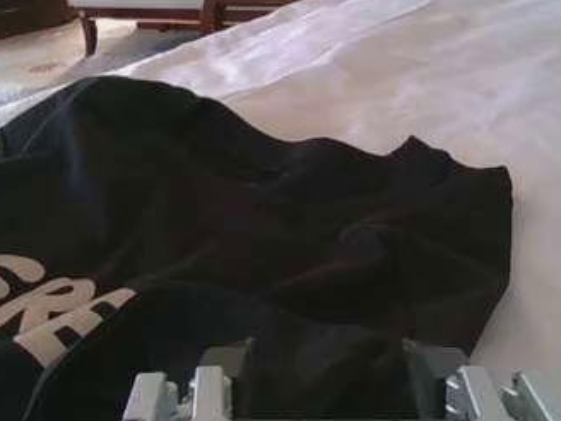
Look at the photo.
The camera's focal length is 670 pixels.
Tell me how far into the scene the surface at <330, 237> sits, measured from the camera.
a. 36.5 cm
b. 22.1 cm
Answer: a. 36.5 cm
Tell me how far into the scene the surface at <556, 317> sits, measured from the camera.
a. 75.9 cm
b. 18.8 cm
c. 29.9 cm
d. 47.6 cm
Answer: c. 29.9 cm
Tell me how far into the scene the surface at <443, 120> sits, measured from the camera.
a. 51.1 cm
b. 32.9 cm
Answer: a. 51.1 cm
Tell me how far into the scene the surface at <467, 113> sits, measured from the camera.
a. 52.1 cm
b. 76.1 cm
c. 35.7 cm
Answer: a. 52.1 cm
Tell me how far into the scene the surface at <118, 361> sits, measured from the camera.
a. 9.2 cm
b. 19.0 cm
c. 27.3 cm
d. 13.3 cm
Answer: c. 27.3 cm
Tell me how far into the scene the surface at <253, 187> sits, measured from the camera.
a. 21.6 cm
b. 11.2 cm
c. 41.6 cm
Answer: c. 41.6 cm
